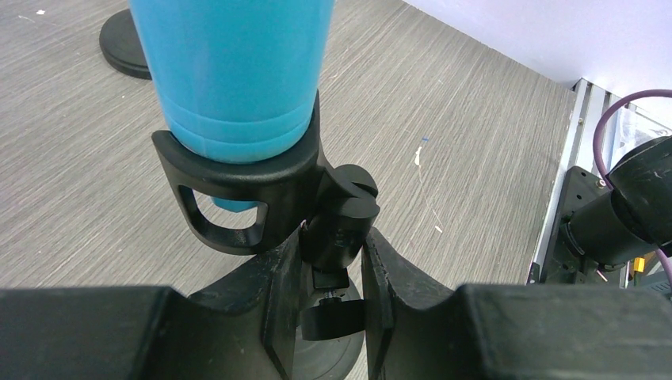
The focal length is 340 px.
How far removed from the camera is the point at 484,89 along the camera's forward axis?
1.541 feet

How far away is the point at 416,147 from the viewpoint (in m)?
0.387

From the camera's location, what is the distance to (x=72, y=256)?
0.257m

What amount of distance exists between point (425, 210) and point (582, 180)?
0.209 m

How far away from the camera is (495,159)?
403mm

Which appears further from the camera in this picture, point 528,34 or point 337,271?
point 528,34

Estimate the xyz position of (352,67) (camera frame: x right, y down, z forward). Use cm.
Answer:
(2.1, -16.0, 43.9)

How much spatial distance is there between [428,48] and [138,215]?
0.432m

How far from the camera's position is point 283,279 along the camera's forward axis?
88 mm

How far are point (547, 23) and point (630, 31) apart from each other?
0.100 metres

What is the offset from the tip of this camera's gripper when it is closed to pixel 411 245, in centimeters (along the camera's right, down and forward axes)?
(7.3, 3.2, 17.1)

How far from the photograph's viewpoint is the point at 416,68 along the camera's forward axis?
46.5cm

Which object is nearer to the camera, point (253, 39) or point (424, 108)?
point (253, 39)

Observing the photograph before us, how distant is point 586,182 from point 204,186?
17.75 inches

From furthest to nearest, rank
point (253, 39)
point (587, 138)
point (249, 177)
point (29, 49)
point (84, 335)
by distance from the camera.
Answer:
point (587, 138) → point (29, 49) → point (249, 177) → point (253, 39) → point (84, 335)

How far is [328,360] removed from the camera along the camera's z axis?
24.5 cm

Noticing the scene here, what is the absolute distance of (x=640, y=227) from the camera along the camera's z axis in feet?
0.928

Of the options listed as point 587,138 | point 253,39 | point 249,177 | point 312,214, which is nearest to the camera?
point 253,39

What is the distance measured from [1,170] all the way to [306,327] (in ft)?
1.036

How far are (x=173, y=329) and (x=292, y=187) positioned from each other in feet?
0.198

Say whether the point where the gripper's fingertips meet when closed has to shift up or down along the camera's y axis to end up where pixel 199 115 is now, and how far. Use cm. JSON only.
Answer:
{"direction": "up", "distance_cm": 3.5}

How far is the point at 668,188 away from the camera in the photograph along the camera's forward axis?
248 millimetres

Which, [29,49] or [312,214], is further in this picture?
[29,49]

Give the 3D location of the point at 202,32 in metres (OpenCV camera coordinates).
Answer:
(-0.025, -0.029, 0.062)

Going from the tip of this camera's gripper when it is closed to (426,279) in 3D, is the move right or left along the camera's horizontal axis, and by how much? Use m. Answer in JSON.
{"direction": "right", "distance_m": 0.026}

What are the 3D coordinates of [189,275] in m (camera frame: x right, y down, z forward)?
(-0.114, 0.066, 0.267)

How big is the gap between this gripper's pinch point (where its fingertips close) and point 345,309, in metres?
0.037
